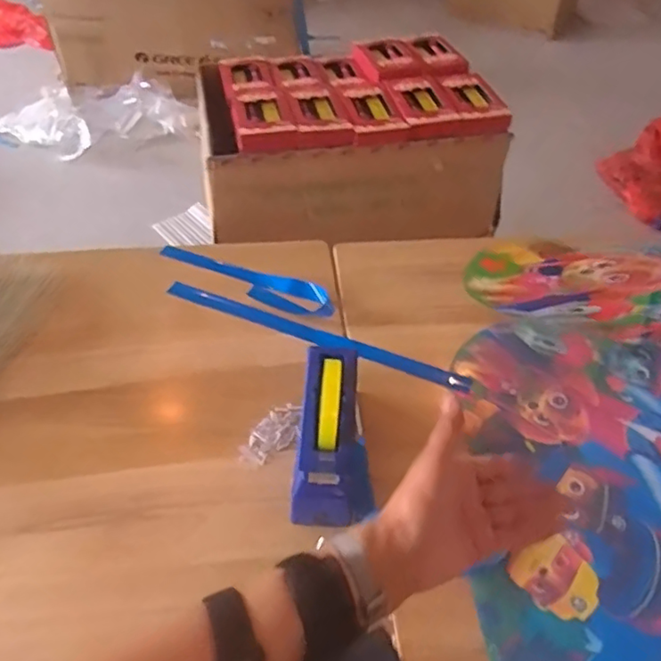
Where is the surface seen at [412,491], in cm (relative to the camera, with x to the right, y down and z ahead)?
(5.9, 11.5, 41.7)

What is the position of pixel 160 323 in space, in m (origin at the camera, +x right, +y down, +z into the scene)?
(-0.271, -0.011, 0.926)

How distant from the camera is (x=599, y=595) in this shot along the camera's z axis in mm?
645

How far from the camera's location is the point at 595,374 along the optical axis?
2.852 feet

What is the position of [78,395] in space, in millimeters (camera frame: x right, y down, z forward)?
(-360, 94, 831)

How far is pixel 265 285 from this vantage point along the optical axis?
3.227 ft

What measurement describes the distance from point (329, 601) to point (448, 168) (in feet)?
3.089

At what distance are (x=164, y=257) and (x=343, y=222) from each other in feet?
1.228

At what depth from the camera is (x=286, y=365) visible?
34.66 inches

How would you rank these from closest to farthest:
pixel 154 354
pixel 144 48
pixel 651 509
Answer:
pixel 651 509 → pixel 154 354 → pixel 144 48

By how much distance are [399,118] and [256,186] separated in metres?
0.303

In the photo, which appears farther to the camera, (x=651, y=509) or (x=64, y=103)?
(x=64, y=103)

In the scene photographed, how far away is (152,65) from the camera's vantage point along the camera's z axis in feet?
8.337

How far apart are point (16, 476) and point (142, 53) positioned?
231.0cm

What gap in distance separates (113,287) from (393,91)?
67.3 cm

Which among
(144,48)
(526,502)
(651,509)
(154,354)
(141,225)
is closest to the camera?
(526,502)

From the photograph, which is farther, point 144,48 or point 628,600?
point 144,48

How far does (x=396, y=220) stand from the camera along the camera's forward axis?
117.7 centimetres

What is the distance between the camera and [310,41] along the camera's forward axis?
8.592 ft

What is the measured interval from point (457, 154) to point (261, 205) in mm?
396

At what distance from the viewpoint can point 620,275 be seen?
61.3cm

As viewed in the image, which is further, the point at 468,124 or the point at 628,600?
the point at 468,124

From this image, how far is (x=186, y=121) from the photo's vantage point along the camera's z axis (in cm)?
238.8
